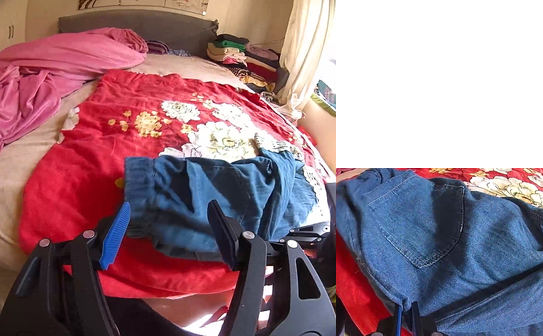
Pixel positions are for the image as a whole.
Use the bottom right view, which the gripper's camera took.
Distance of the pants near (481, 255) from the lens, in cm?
About 12.0 cm from the camera.
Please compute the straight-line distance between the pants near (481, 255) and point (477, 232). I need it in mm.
Best guess: 19 mm.
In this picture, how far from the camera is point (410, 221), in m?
Maybe 0.149 m.
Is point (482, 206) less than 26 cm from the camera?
yes
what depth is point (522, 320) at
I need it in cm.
It's roughly 9.8 cm from the lens.
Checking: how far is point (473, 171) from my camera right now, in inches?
Close to 11.3 in.
